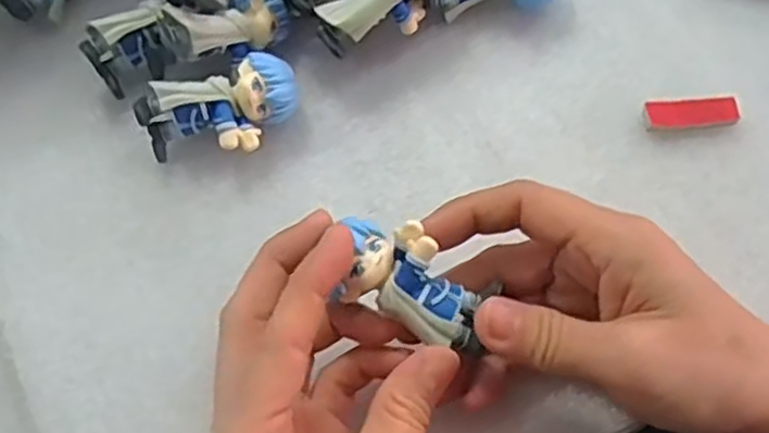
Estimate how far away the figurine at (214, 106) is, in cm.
32.0
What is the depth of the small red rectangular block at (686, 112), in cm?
32.6
